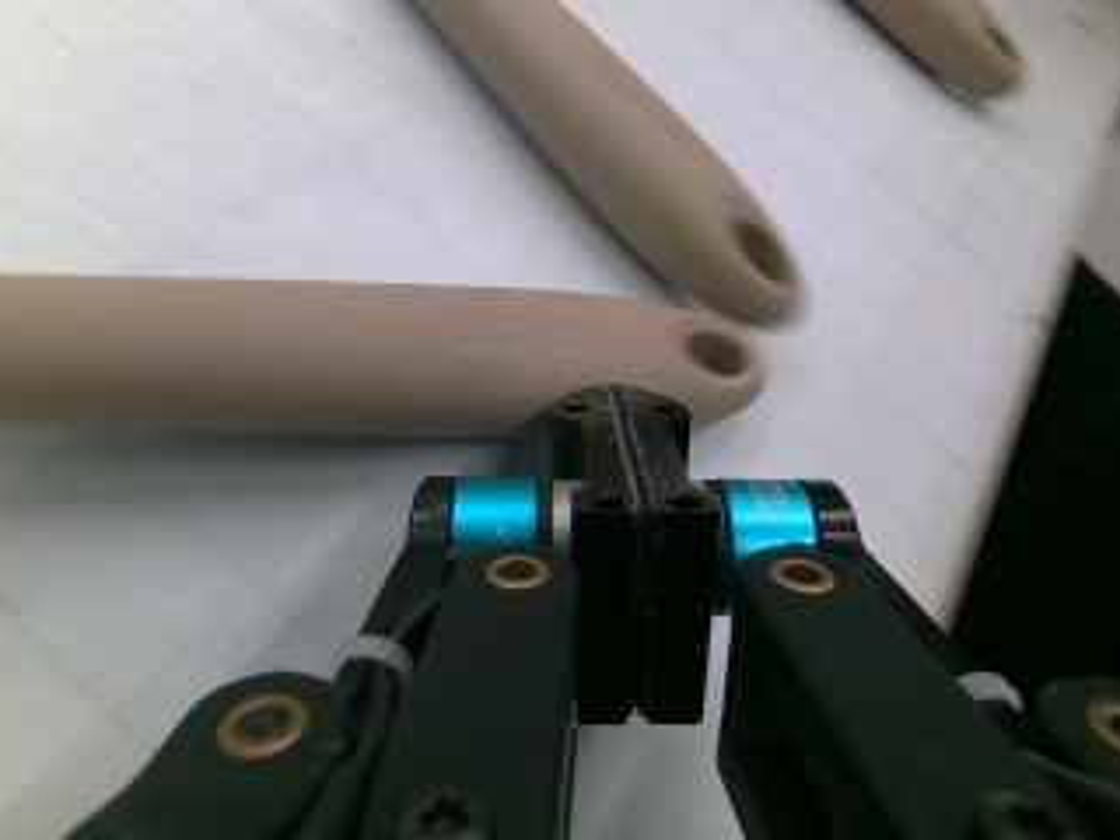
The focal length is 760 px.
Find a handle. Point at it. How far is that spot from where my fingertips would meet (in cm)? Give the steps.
Where the fingertips would meet: at (604, 470), depth ≈ 11.4 cm
Handle: at (624, 148), depth ≈ 13.3 cm
Ahead = object depth − fingertip depth = 13.3 − 11.4 = 1.9 cm
Right of the fingertips ≈ 0.5 cm
Down from the fingertips ≈ -5.5 cm
Straight-line distance = √(ahead² + right² + down²) = √(1.9² + 0.5² + (-5.5)²) = 5.8 cm
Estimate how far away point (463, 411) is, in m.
0.089
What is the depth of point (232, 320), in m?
0.077
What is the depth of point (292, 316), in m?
0.080
